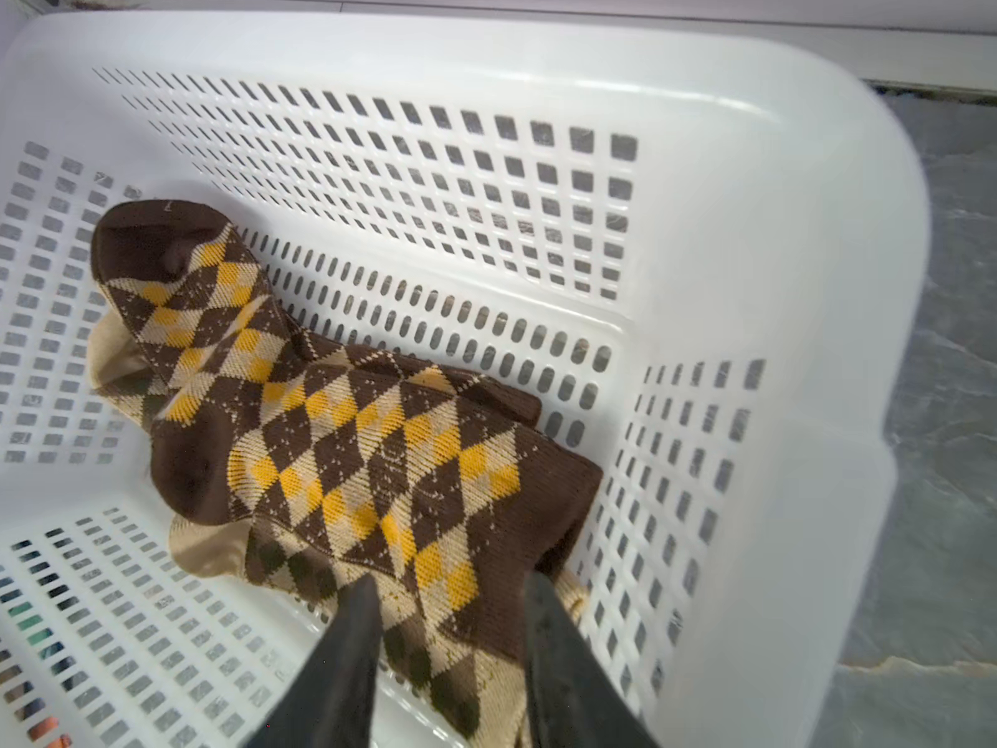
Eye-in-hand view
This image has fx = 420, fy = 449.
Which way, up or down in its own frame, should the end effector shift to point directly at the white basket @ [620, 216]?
For pointing at the white basket @ [620, 216], the required vertical shift in the tool frame is up.
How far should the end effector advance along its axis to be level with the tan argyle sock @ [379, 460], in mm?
86 mm along the approach axis.
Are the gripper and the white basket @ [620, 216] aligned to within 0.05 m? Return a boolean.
false
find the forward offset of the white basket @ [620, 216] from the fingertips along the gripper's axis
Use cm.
6.0 cm from the fingertips.
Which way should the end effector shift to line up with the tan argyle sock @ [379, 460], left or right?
For the tan argyle sock @ [379, 460], it's left.
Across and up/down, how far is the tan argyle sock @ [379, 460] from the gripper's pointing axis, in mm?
It's 31 mm to the left and 31 mm down in the gripper's frame.
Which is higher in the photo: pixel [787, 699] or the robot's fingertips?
In the photo, the robot's fingertips appear higher than pixel [787, 699].
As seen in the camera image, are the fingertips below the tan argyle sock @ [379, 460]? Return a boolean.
True.
